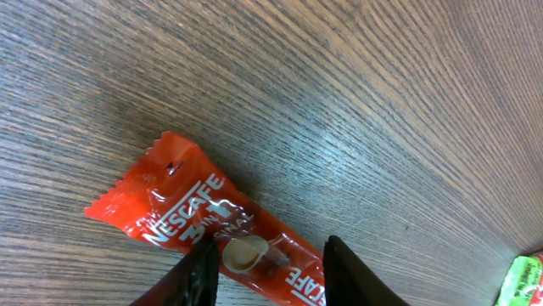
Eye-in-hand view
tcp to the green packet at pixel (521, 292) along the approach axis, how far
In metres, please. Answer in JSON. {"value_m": 0.134}
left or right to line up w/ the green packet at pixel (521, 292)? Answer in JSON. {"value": "right"}
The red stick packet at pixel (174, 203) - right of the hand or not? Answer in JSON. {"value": false}
